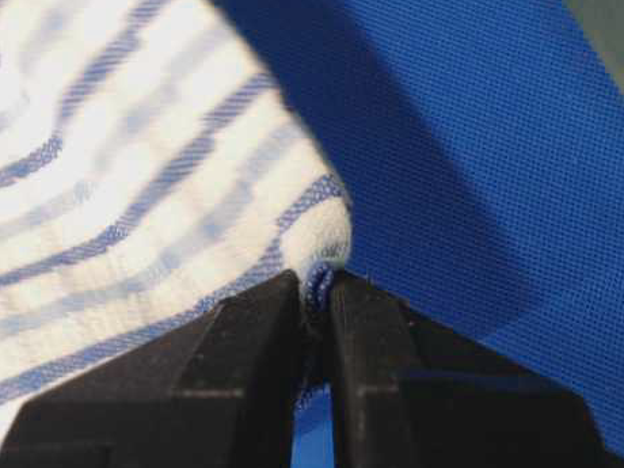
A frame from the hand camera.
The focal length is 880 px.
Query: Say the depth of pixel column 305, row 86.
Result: Approximately 9.1 in.
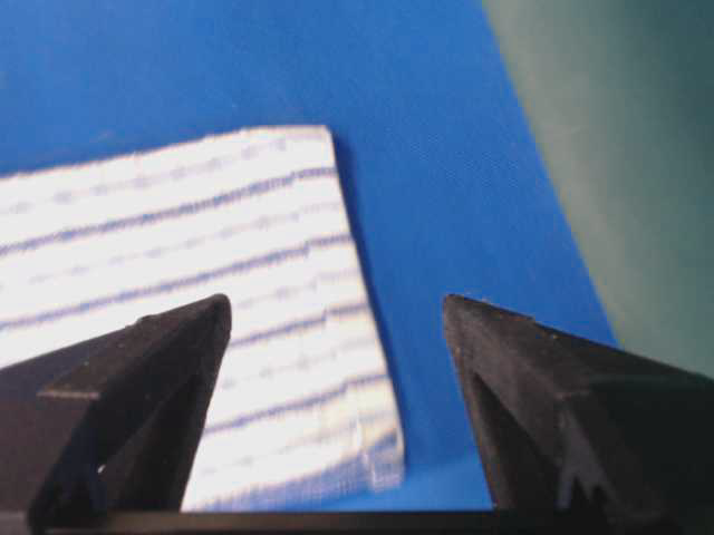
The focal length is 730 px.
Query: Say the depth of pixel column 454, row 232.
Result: Approximately 11.2 in.
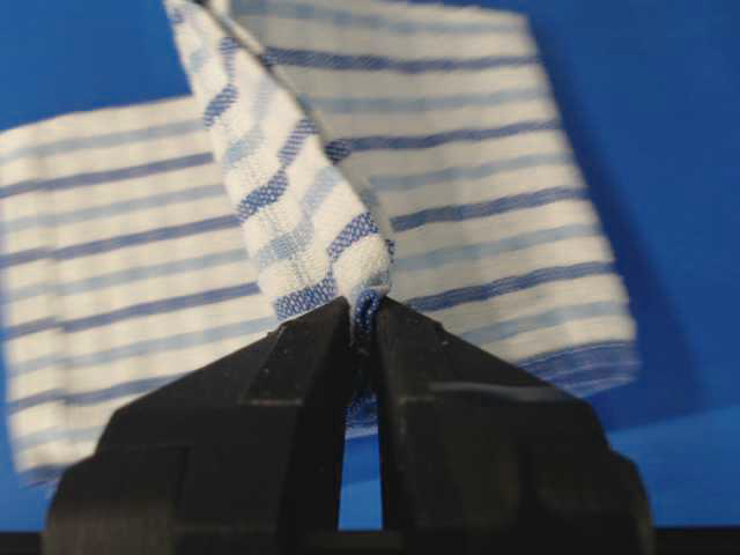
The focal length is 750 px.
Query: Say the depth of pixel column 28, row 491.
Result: Approximately 9.8 in.
